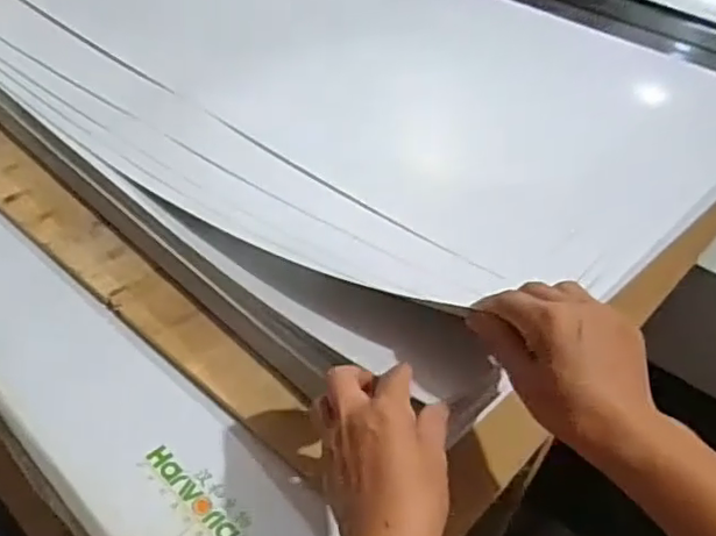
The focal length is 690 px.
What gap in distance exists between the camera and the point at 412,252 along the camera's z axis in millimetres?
602

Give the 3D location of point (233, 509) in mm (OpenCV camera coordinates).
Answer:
(-90, 175, 490)

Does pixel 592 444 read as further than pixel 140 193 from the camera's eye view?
No

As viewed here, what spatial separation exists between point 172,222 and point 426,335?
0.264m

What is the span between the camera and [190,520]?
0.481 m

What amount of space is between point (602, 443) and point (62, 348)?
0.492 metres

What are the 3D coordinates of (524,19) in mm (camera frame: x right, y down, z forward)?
(227, -342, 994)

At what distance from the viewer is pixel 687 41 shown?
1.202 meters

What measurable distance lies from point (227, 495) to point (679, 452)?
299 mm

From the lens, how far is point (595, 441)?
0.382 metres

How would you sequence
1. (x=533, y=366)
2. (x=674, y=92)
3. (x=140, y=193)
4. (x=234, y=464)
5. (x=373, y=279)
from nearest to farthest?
(x=533, y=366) → (x=234, y=464) → (x=373, y=279) → (x=140, y=193) → (x=674, y=92)

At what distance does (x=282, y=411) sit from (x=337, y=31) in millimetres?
650

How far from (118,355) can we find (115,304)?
2.86 inches

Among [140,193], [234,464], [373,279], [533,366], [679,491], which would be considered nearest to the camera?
[679,491]

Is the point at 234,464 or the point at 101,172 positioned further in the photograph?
the point at 101,172

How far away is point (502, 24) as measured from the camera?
983 mm

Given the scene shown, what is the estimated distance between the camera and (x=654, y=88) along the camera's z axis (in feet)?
2.780

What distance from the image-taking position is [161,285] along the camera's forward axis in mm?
633

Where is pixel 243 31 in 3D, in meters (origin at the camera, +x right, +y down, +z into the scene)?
(-0.167, -0.342, 1.010)

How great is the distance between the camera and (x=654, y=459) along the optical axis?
364 millimetres

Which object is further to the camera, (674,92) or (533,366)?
(674,92)

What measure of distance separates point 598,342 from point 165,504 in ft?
1.032

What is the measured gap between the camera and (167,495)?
49.3 cm
